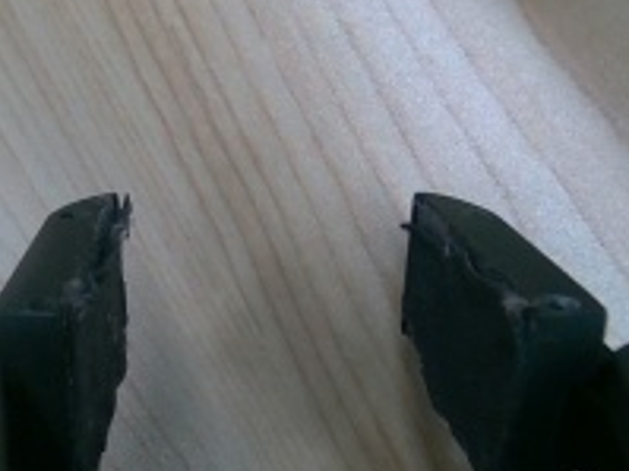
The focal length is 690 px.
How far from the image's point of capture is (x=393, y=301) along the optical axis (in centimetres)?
11.9

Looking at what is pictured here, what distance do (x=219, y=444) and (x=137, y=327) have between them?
1.00 inches

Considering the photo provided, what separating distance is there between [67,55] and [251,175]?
47 mm

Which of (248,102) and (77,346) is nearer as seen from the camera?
(77,346)

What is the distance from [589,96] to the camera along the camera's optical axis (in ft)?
0.397

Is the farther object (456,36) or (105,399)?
(456,36)

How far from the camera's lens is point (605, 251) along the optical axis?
117 millimetres

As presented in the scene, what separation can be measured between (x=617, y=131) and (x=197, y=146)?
7.1 centimetres

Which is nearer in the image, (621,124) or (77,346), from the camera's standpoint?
(77,346)

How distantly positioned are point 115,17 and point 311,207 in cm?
5.6

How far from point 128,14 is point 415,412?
92 millimetres

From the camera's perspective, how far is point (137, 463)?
0.119 meters

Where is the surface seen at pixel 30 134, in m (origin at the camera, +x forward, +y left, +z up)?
(0.131, 0.057, 0.020)

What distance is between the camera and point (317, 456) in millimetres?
117

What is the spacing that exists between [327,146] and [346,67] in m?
0.015

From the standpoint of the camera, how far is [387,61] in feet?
0.412

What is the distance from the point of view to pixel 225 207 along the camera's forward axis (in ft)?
0.409

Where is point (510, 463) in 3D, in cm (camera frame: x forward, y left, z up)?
(7.7, -2.0, -2.4)

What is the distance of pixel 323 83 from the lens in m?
0.126

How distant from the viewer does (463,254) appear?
0.082 meters

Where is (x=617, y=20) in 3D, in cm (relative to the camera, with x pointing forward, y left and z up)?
(12.3, -5.0, 3.6)
